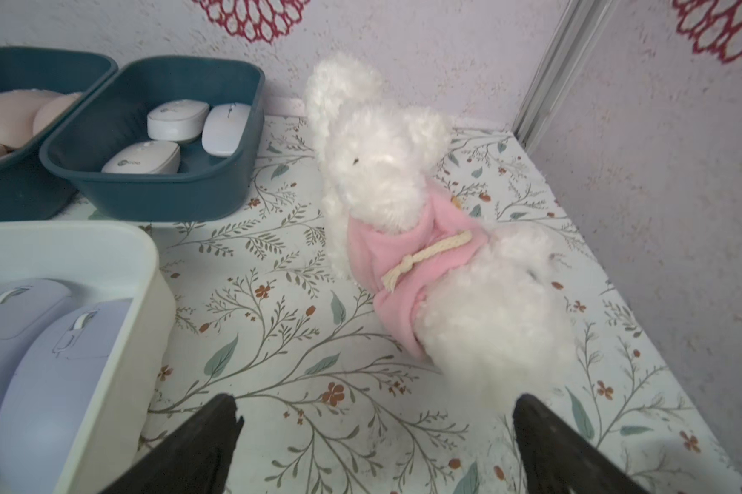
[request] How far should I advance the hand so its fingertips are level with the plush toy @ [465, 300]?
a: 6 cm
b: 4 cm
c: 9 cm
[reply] a
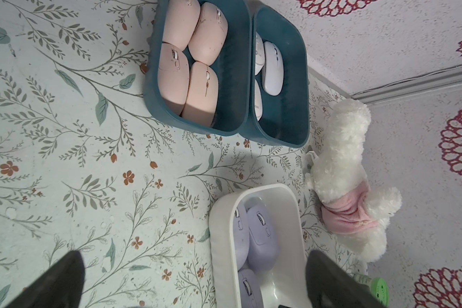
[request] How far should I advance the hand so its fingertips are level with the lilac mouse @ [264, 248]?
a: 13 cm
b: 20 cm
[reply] b
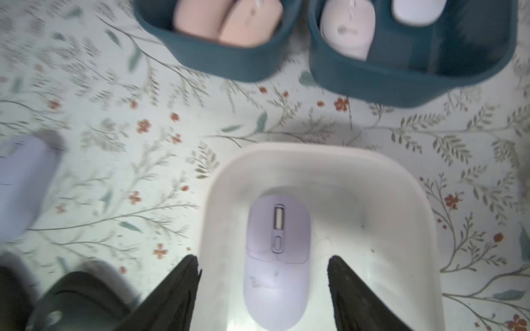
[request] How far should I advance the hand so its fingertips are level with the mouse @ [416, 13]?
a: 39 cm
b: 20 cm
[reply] b
